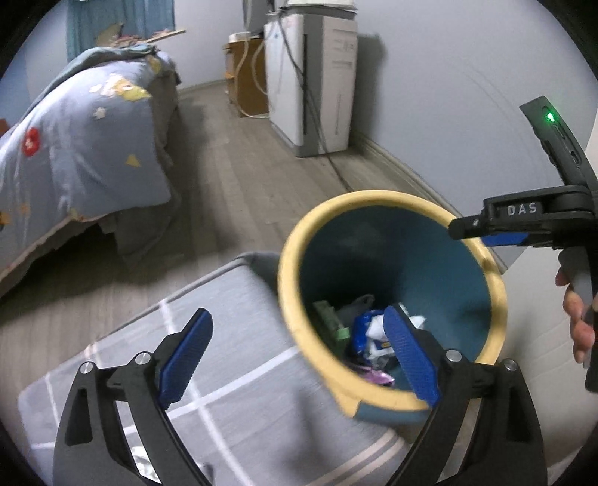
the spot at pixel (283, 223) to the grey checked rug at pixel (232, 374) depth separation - 0.449 meters
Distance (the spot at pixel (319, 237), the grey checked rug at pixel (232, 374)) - 0.169 meters
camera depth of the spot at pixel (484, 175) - 0.429 meters
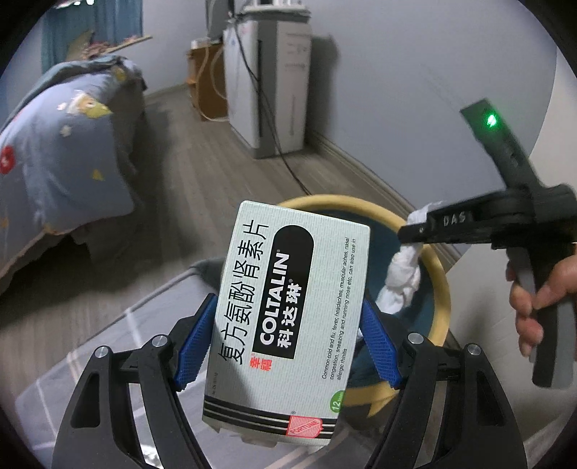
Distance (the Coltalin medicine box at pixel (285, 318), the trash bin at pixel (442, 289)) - 0.218 meters
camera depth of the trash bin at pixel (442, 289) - 0.213 meters
